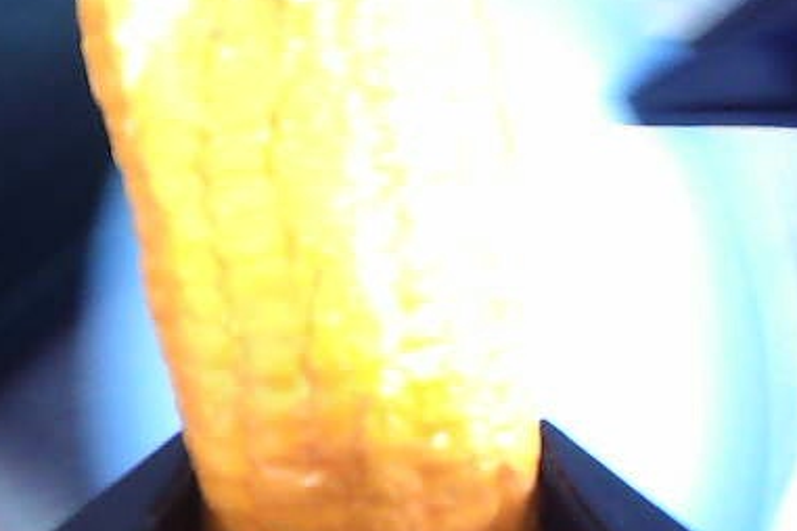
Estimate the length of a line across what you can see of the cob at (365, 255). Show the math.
True size ≈ 3.7 cm
Opposite edges: (151, 305), (517, 221)
Size in the image = √((517 - 151)² + (305 - 221)²) = 376 px
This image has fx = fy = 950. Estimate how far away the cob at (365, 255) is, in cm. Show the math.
Depth = focal length × true size / size in the image = 950 × 3.7 / 376 = 9.3 cm
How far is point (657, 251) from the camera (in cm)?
32.2
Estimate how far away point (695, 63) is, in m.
0.272
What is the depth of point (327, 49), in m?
0.084
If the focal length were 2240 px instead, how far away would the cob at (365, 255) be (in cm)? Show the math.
Depth = focal length × true size / size in the image = 2240 × 3.7 / 376 = 22.0 cm
